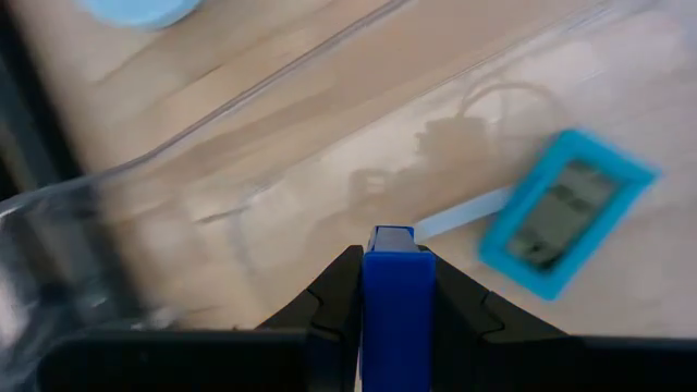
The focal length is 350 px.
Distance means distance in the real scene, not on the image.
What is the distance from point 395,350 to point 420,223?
0.099 meters

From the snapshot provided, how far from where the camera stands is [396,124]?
167 millimetres

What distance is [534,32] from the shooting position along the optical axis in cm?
14.8

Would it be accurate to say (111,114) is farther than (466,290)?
Yes

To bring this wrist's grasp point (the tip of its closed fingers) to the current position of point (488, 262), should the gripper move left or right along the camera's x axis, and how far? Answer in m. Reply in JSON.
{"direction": "right", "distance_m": 0.048}

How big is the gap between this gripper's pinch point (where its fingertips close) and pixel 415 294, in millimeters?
33

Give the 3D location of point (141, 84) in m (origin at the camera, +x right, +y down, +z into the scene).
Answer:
(-0.119, -0.065, 0.198)

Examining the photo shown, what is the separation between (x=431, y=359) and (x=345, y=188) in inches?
4.27

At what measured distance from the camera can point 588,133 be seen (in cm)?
14.8

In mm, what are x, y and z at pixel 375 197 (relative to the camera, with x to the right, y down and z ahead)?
(12, -1, 175)

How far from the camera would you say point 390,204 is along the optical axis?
17.3 cm

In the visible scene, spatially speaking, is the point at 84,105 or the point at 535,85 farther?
the point at 84,105

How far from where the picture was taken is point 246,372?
3.6cm

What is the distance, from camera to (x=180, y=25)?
7.34 inches

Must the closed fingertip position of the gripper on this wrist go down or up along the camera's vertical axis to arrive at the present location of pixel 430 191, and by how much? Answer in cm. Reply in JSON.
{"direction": "up", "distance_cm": 2.3}

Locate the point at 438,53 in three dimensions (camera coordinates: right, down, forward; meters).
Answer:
(0.039, -0.066, 0.158)

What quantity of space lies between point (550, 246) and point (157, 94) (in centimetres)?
21.3

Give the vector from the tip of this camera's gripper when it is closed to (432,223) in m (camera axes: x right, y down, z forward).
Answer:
(0.029, -0.008, 0.060)

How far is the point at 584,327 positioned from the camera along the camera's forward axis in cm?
16.0

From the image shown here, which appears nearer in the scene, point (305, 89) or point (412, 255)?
point (412, 255)

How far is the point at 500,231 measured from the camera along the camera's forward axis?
0.147m

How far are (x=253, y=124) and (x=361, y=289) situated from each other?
0.133 metres

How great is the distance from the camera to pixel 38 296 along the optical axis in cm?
21.5

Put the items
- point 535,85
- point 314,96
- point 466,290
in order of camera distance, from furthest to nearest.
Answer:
point 314,96
point 535,85
point 466,290

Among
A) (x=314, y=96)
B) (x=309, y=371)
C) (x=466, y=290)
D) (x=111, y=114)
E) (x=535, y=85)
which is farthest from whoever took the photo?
(x=111, y=114)

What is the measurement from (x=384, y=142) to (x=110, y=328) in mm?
190

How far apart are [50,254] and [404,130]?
0.223 m
